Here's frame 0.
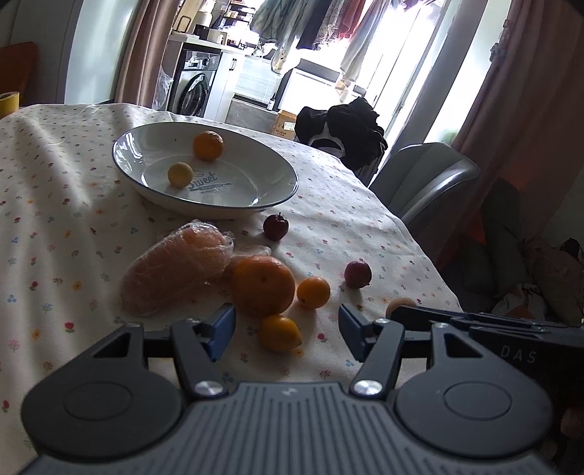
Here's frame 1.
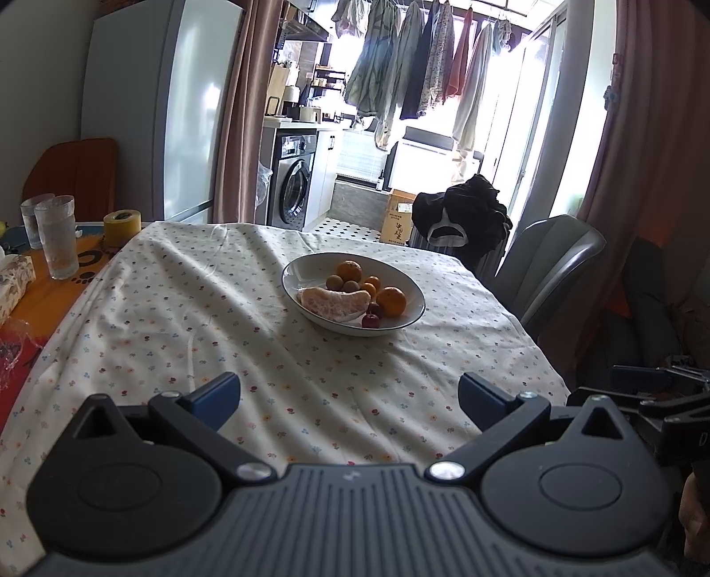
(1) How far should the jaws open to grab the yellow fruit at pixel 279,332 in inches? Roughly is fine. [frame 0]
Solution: 1 inch
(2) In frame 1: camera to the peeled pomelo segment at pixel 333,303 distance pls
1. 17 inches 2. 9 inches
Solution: 1
